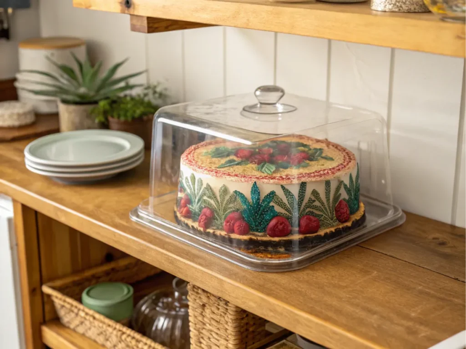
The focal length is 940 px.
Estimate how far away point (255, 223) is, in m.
1.343
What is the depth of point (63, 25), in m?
2.172
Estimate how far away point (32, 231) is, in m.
1.658
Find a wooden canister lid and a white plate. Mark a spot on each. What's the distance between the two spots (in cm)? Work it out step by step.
Wooden canister lid: pixel (52, 42), depth ~ 205.2 cm
White plate: pixel (83, 147), depth ~ 172.4 cm
Difference across the image ~ 26.6 cm
Depth difference = 205.2 - 172.4 = 32.8 cm
Distance = sqrt(difference across the image**2 + depth difference**2) = sqrt(26.6**2 + 32.8**2) = 42.2 cm
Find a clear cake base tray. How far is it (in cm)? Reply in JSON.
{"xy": [297, 260], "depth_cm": 132.1}
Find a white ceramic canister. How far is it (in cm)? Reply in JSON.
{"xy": [51, 50], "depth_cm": 201.5}
